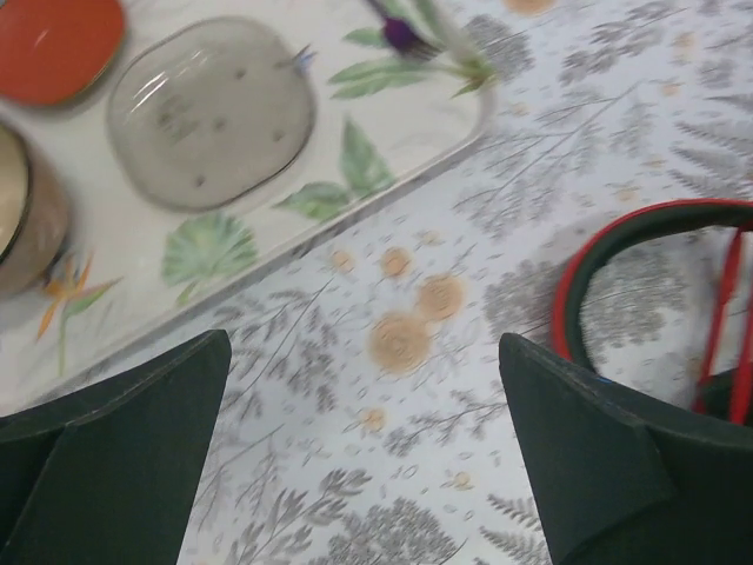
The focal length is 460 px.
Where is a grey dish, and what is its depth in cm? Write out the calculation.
Position in the image: (213, 112)
Edges: (123, 165), (298, 60)
Size in pixels = sqrt((298 - 123)^2 + (165 - 60)^2) = 204 px
Actual size: about 15.0 cm
Distance from the camera = focal length * actual size / size in pixels = 460 * 15.0 / 204 = 33.8 cm
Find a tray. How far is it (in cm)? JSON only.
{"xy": [354, 131], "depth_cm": 33.4}
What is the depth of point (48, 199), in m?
0.287
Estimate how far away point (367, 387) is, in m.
0.303
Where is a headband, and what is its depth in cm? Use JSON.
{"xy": [588, 271], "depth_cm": 26.9}
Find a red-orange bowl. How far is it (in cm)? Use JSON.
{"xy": [53, 40], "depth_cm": 35.8}
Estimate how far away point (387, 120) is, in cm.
33.4
